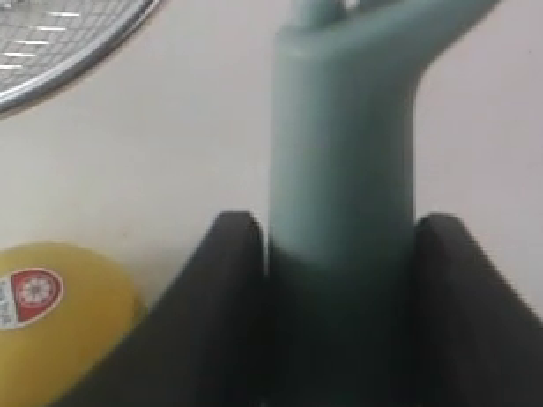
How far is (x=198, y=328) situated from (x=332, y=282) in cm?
2.6

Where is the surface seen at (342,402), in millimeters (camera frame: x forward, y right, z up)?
(116, 9, -25)

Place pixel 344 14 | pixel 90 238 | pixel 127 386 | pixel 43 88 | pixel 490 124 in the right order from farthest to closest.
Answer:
1. pixel 90 238
2. pixel 490 124
3. pixel 43 88
4. pixel 344 14
5. pixel 127 386

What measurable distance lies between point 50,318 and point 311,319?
146 millimetres

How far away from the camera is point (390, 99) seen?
10.6cm

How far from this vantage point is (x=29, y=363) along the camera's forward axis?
243 millimetres

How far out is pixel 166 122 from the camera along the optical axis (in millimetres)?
288

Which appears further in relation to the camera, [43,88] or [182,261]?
[182,261]

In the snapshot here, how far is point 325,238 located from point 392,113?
1.8 cm

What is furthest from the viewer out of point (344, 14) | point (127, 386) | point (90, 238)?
point (90, 238)

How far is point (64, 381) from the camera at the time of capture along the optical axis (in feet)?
0.809

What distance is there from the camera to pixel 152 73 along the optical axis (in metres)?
0.287

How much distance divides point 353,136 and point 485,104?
0.171m

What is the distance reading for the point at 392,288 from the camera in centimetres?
11.4

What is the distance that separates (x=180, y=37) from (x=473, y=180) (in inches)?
4.15

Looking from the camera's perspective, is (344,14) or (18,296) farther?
(18,296)

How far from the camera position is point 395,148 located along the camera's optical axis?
0.360ft

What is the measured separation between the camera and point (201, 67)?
0.284 meters

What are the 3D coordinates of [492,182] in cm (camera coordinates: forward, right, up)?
(26.8, 6.9, 0.6)

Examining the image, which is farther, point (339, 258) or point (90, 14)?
point (90, 14)

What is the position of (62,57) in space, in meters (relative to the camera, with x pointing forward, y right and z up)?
(0.231, -0.055, 0.039)

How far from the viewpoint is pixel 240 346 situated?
0.318 ft

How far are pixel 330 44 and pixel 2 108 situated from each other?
155 millimetres
